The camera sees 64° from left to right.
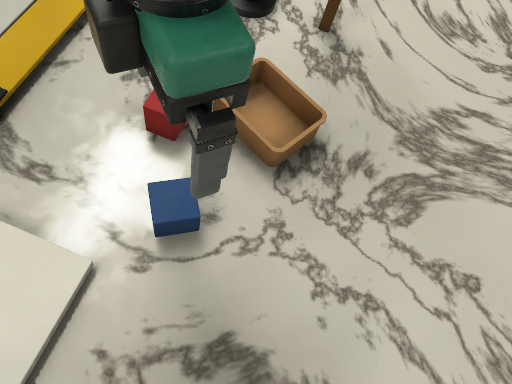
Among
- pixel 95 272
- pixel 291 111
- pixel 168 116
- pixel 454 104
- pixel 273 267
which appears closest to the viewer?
pixel 168 116

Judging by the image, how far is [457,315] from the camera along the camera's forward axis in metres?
0.473

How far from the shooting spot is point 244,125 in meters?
0.496

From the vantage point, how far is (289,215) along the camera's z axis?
0.497 metres

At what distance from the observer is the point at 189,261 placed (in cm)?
45.2

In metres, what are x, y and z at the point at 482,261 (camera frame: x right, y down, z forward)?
(0.282, 0.086, 0.511)

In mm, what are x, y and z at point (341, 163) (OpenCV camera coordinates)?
(113, -38, 543)

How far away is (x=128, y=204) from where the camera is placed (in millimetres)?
470

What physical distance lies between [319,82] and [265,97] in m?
0.091

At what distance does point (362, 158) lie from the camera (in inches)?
21.76

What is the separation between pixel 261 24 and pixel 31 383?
55.2cm

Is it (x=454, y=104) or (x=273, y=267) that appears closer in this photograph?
(x=273, y=267)

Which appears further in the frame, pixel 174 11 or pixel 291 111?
pixel 291 111

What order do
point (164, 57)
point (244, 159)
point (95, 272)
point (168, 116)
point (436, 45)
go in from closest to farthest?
point (164, 57) < point (168, 116) < point (95, 272) < point (244, 159) < point (436, 45)

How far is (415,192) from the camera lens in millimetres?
541

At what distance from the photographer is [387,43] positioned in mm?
665

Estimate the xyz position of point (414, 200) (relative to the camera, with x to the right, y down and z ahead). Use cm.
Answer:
(20.7, 1.1, 53.5)

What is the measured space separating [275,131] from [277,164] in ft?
0.179

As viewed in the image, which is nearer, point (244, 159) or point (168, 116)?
point (168, 116)

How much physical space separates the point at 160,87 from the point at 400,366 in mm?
386

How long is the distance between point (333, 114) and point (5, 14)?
1.530 feet

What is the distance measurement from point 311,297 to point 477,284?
209 mm

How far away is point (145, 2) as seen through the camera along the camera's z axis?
18.9 cm
